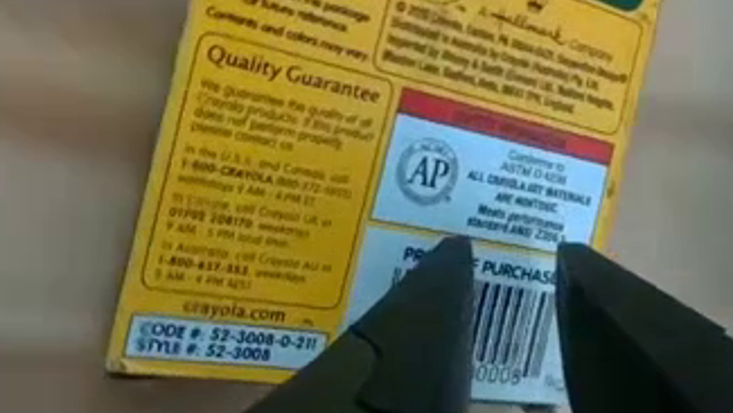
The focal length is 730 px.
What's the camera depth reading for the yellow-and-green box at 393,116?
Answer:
10.1 centimeters from the camera.
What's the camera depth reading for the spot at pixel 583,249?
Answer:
10.0 centimeters from the camera.
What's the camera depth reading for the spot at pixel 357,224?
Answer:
10.3 centimeters from the camera.
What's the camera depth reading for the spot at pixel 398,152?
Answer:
10.2 centimeters from the camera.
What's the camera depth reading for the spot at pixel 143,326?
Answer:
9.5 centimeters from the camera.
